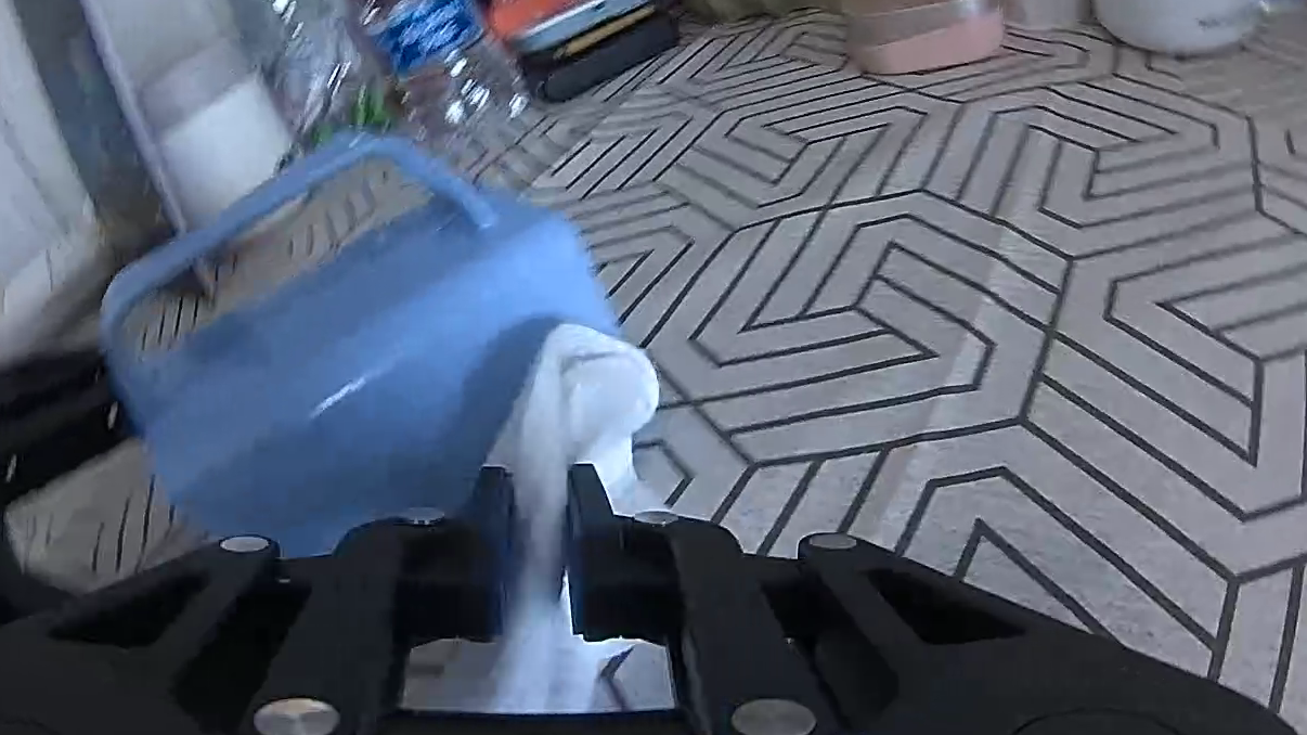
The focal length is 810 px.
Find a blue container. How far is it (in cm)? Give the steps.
Location: (340, 400)
Edges: (157, 471), (563, 220)
Apparent span = √((563 − 157)² + (471 − 220)²) = 477 px
Actual span ≈ 10.4 cm
Distance from the camera = focal length × actual span / apparent span = 810 × 10.4 / 477 = 17.7 cm
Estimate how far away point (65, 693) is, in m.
0.054
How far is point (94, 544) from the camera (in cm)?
26.8
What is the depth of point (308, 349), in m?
0.171
